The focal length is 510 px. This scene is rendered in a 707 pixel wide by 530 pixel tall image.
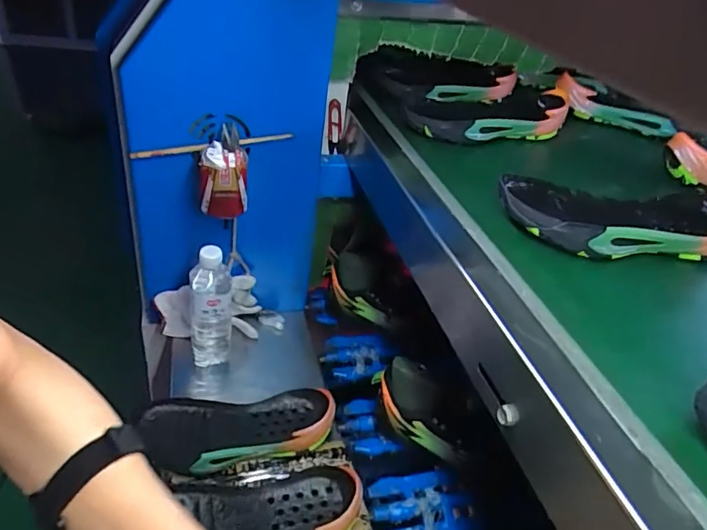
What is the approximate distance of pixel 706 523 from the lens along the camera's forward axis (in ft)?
1.06

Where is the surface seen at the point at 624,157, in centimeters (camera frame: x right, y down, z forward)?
(44.7, -17.9, 85.2)

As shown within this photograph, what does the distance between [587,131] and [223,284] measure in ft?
2.16

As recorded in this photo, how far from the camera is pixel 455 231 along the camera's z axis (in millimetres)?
554

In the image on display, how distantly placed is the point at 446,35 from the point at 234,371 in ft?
2.06

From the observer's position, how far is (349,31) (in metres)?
0.71

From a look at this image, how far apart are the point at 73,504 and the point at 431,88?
0.72 metres

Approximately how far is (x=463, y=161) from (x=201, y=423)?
0.54m

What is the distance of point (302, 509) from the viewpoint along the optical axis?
2.127ft

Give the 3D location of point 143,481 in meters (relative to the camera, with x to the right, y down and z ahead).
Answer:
(-0.144, 0.147, 0.359)

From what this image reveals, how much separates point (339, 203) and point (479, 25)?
1.169ft

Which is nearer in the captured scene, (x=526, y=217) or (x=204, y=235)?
(x=526, y=217)

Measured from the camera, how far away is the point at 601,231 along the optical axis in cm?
51.7

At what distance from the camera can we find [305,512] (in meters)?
0.65

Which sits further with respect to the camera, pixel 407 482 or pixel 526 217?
pixel 407 482

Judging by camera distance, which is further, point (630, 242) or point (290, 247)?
point (290, 247)

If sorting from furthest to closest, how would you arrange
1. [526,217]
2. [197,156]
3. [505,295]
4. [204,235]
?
[204,235]
[197,156]
[526,217]
[505,295]

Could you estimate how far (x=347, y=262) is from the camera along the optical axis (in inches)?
38.08

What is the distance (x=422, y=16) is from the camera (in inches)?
27.29

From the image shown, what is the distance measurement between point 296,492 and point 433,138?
50.7cm

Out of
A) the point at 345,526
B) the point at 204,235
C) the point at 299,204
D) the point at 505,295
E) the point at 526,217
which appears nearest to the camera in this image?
the point at 505,295

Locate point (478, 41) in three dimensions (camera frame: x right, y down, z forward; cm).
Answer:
(19.0, -34.1, 76.8)

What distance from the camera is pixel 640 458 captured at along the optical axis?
0.35 m
